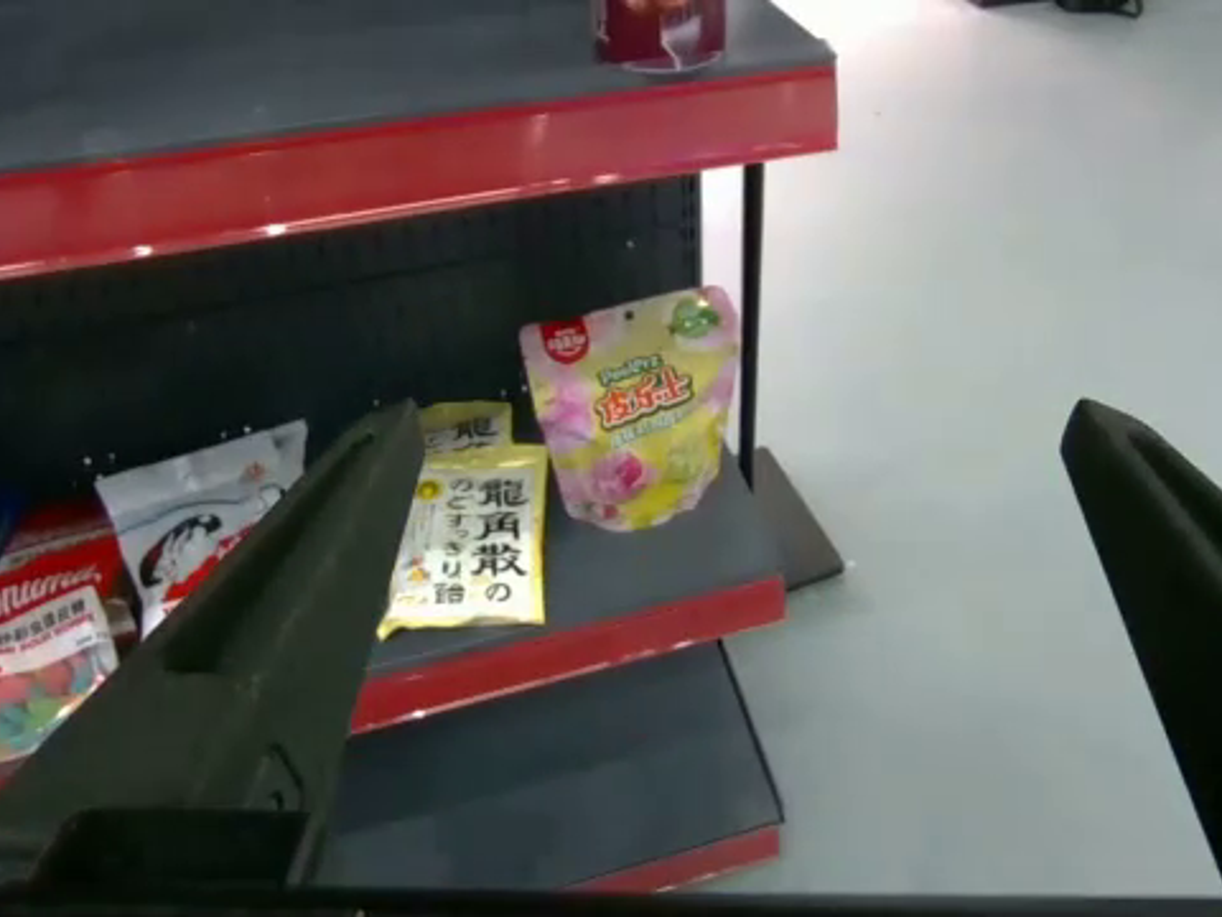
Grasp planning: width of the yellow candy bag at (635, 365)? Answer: Approx. 0.159 metres
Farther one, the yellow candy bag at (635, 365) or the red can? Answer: The yellow candy bag
